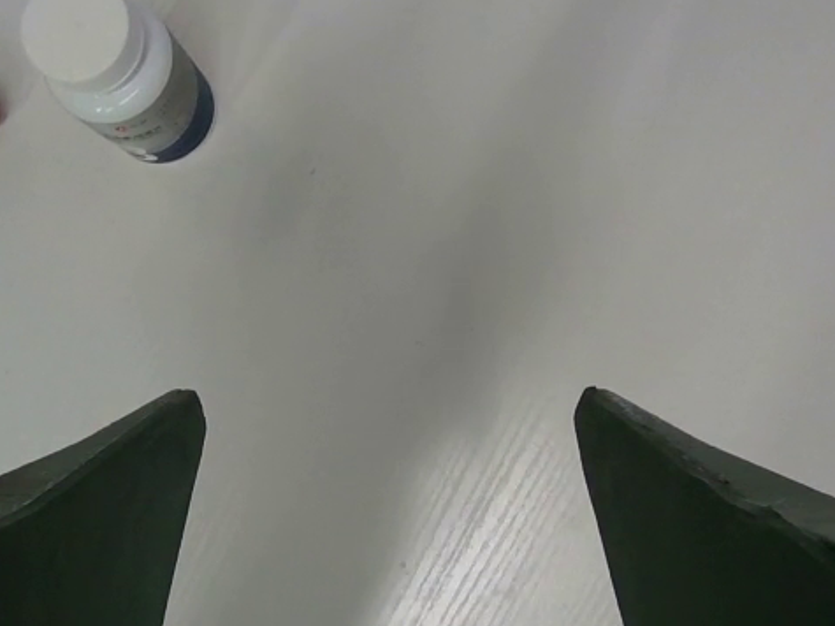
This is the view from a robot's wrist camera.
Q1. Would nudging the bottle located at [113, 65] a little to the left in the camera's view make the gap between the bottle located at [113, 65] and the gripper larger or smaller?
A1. Larger.

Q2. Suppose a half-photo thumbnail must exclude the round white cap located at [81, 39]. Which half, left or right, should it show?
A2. Right.

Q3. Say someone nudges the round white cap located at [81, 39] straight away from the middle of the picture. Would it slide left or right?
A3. Left.

